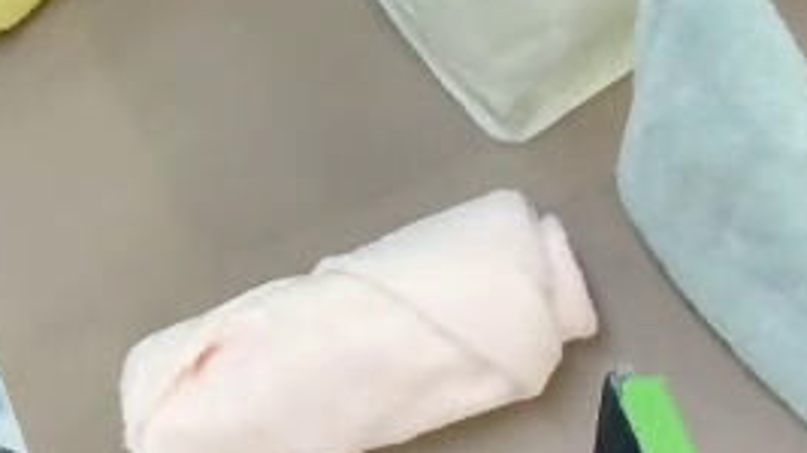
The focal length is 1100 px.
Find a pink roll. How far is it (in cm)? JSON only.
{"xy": [424, 330], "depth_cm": 44.4}
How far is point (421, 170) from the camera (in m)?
0.563
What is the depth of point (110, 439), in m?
0.555
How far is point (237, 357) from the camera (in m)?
0.470
